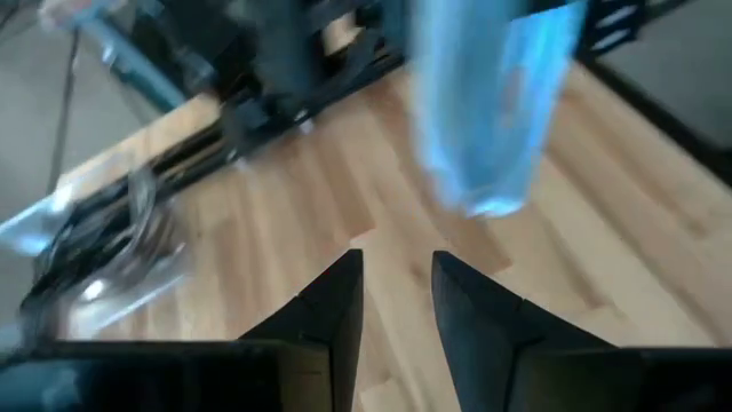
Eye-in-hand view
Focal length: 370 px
How far away does the pale coil at [146, 235] sit from the point where this was shot?
Answer:
around 0.434 m
depth of point [158, 236]
Answer:
around 0.450 m
Distance between the pale coil at [146, 235] and point [395, 177] please
Answer:
around 0.300 m
Point [93, 179] or point [305, 229]: which one is nearer the camera?
Answer:
point [305, 229]
Can you tell if point [307, 198] is more than 0.3 m away from the camera? (yes/no)
Answer:
yes
Is point [162, 165] at a shallower depth than point [395, 177]? (yes/no)
Answer:
no
What's the camera's distance to point [595, 347]?
Answer:
around 0.057 m
